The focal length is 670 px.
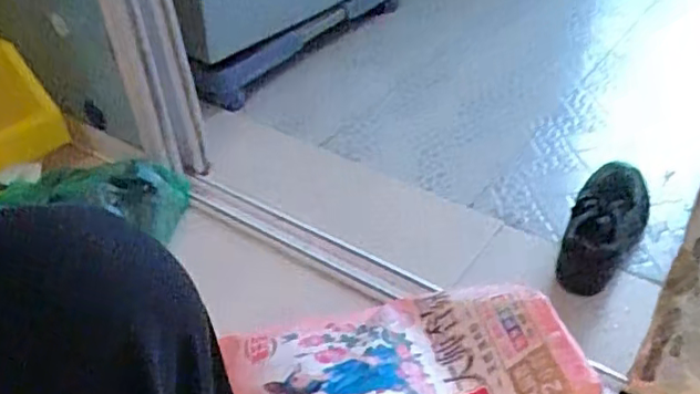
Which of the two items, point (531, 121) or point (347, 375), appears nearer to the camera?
point (347, 375)

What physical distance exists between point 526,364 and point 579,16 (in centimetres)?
107.1

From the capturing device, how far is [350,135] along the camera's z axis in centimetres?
115.9

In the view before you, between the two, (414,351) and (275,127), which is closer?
(414,351)

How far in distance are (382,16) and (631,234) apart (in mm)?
631

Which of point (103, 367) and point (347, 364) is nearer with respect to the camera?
point (103, 367)

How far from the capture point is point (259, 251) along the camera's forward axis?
0.951 meters

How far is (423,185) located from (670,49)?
0.457 meters

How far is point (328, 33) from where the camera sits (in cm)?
121.9

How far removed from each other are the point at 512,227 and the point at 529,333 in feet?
1.083

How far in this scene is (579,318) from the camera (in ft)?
2.741

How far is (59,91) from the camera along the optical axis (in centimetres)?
105.5

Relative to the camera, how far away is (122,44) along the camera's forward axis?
902 millimetres

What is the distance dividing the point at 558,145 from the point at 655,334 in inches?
21.27

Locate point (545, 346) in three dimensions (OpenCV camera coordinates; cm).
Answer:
(18.1, 13.9, 62.1)

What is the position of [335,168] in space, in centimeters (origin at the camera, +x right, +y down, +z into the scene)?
(-2.6, -4.8, 115.3)

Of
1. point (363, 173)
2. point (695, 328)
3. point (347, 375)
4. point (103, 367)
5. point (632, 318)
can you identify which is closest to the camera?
point (103, 367)

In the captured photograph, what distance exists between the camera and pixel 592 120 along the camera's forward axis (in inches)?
44.30

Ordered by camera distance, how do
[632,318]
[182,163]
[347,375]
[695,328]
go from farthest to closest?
[182,163] → [632,318] → [347,375] → [695,328]

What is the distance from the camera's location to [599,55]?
4.151 feet

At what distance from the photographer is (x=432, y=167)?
1.110 meters

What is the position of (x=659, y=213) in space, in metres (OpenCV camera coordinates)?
(0.448, 0.023, 0.972)

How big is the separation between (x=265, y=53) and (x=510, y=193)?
0.501m
